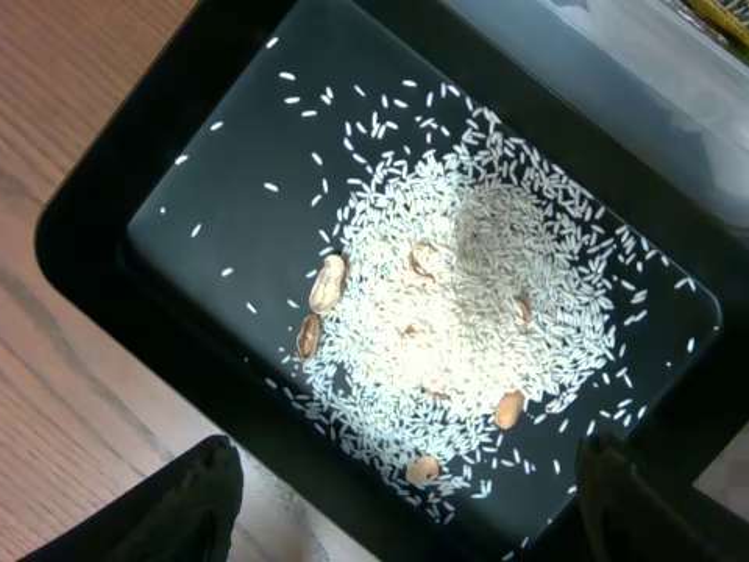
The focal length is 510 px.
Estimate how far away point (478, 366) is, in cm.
23.4
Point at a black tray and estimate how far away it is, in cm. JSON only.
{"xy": [127, 263], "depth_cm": 24.5}
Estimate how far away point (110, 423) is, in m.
0.250
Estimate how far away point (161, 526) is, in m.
0.069
